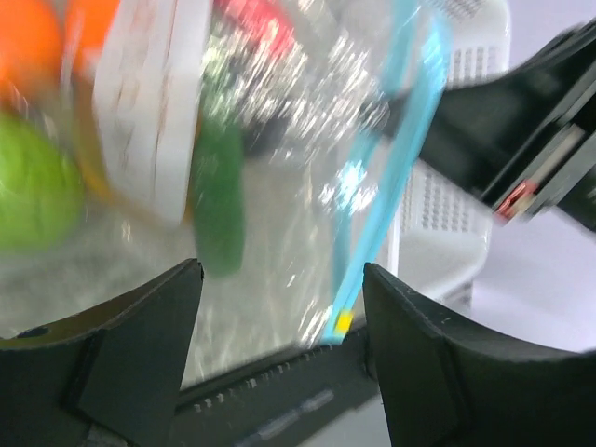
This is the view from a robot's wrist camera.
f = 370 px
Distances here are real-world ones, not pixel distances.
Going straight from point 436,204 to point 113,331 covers 521 millimeters.
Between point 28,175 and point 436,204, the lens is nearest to point 28,175.
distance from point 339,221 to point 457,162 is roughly 71 millimeters
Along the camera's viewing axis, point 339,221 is 212 millimeters out.
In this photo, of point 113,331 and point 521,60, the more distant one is point 521,60.
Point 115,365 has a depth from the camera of 80 millimeters.
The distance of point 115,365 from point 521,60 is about 824 millimeters.
